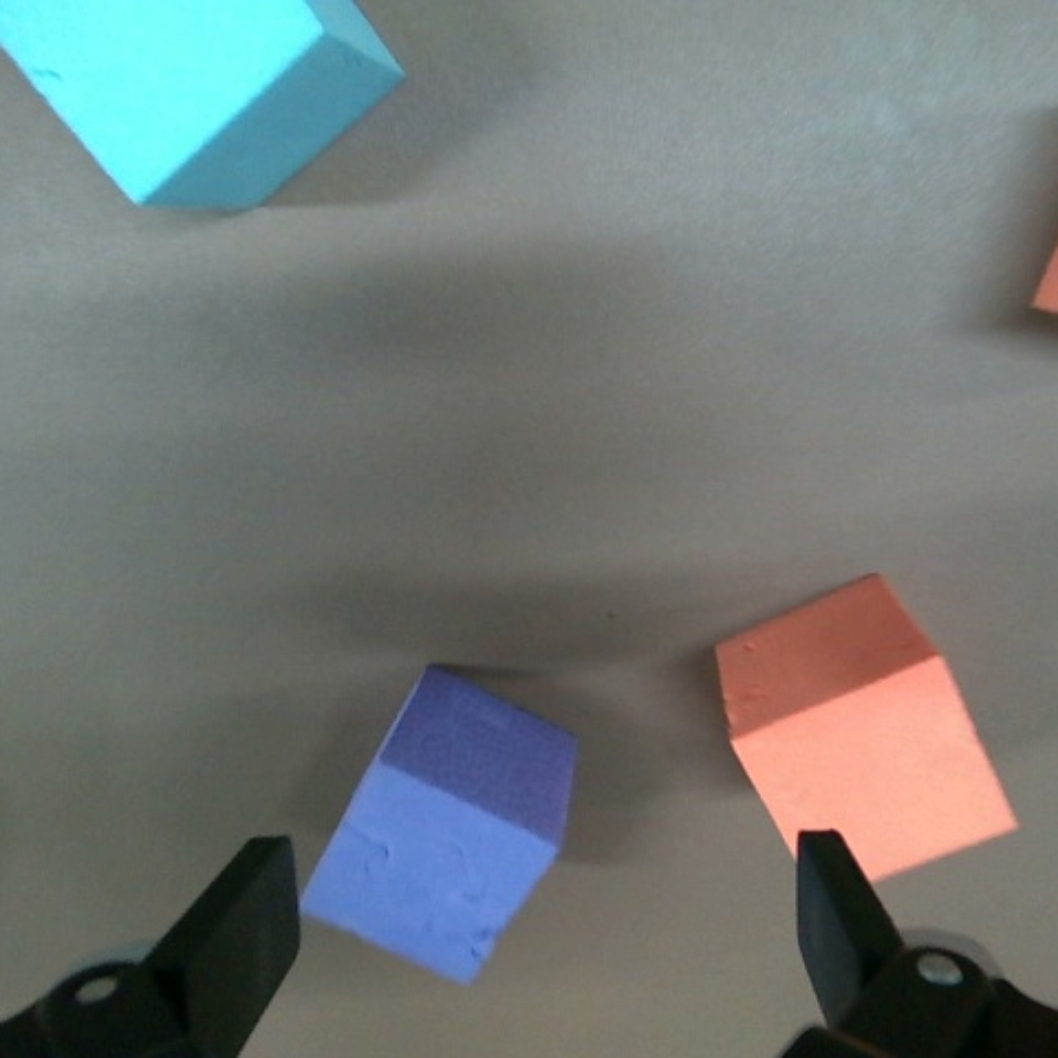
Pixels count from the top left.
**To switch this shot from landscape to portrait, suppose you rotate it a quarter turn to the left, counterclockwise. Would the purple block located at (x=444, y=829) then sit below or above the orange block located at (x=867, y=730)?**
Below

**When the orange block located at (x=867, y=730) is dragged toward the photo's centre, which side of it trails, right or left?**
Right

